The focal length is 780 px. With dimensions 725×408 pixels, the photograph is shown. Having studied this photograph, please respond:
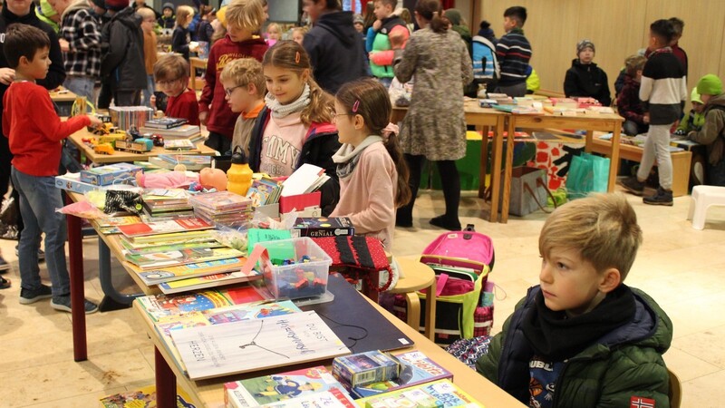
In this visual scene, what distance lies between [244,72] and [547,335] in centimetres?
274

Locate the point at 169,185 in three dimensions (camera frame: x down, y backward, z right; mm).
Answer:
(-77, -3270, -803)

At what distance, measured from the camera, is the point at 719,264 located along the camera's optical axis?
5.45 metres

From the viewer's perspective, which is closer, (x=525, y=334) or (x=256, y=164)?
(x=525, y=334)

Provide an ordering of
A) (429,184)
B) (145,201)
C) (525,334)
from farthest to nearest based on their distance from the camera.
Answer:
1. (429,184)
2. (145,201)
3. (525,334)

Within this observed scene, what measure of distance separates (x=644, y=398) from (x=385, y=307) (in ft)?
5.33

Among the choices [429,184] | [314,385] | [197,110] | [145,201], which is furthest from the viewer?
[429,184]

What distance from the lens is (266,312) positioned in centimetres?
210

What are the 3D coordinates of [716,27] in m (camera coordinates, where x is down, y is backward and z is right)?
(-2.13, -9.48, 4.28)

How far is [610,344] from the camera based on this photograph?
74.7 inches

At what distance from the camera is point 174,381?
84.6 inches

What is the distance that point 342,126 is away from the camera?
330cm

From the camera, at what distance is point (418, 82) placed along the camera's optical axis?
581 centimetres

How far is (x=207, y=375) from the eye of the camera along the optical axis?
174 centimetres

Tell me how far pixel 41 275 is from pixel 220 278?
283 centimetres

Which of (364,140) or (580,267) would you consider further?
(364,140)

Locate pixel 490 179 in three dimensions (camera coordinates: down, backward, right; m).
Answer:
(-0.22, -6.82, 1.12)

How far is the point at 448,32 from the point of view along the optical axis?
5711 millimetres

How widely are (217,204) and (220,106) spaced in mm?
2188

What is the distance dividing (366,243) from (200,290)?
625mm

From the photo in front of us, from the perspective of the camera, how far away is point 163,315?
209cm

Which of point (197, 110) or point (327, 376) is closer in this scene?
point (327, 376)

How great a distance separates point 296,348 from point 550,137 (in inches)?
255
